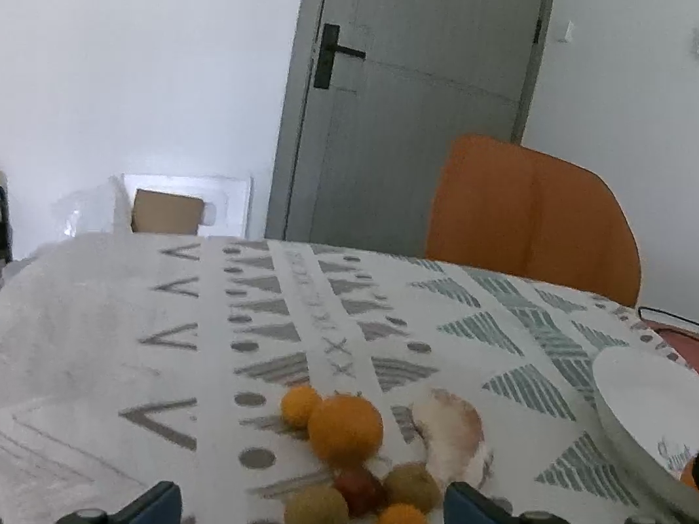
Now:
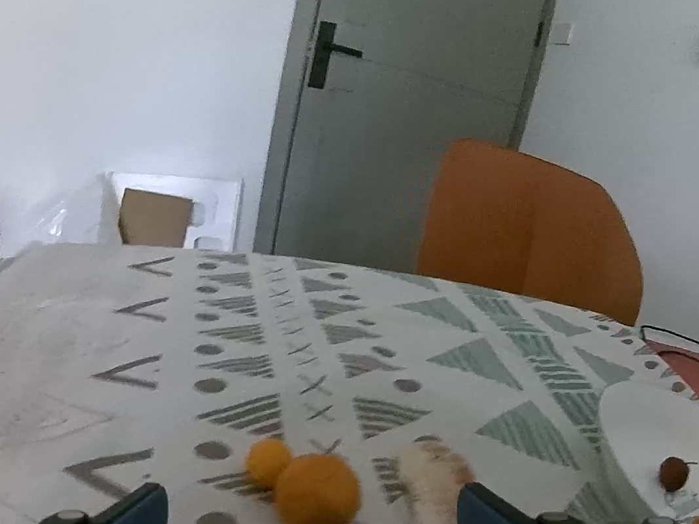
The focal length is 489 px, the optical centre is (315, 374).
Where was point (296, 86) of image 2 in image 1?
[302, 87]
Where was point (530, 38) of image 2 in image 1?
[529, 35]
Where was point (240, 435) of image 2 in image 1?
[274, 387]
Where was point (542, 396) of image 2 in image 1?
[542, 361]
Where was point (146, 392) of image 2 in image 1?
[188, 352]
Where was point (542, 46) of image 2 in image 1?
[541, 44]
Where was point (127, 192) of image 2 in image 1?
[139, 193]
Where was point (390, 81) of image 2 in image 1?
[393, 80]
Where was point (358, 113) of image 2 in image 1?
[363, 112]
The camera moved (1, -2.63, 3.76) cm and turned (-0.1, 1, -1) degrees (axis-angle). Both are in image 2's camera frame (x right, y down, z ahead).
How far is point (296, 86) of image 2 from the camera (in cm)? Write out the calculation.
Match in image 1: (302, 87)
Lens distortion: too large to triangulate
Estimated depth ≈ 137.0 cm
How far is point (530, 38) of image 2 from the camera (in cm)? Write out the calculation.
Match in image 1: (529, 35)
Lens distortion: too large to triangulate
Estimated depth ≈ 131.4 cm
